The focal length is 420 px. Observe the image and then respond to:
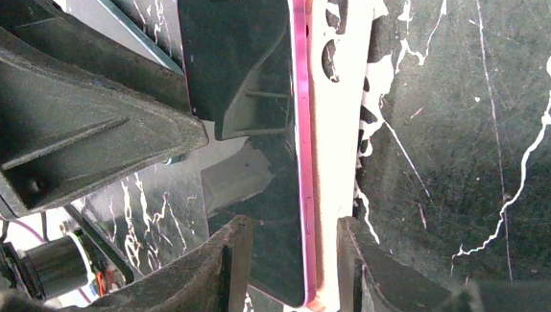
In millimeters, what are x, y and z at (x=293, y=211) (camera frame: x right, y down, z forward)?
(8, 23, 174)

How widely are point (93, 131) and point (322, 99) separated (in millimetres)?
91

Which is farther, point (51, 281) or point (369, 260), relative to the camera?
point (51, 281)

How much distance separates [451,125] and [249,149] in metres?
0.087

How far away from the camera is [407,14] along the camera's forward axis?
133mm

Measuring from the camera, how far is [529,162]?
115mm

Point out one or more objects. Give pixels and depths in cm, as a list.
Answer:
- phone (242, 56): 17.0 cm

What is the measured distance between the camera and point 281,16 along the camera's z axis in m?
0.149

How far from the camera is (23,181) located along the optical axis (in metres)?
0.172

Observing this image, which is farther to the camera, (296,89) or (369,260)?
(296,89)

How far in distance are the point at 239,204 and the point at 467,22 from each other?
0.127m

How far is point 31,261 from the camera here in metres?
0.452

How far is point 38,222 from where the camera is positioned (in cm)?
57.9

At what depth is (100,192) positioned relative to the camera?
0.419 m

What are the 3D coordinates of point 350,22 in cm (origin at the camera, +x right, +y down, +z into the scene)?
(2.7, -4.8, 15.0)

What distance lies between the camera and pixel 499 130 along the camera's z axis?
12.0cm

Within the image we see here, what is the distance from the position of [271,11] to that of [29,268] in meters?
0.425

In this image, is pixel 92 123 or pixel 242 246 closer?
pixel 242 246
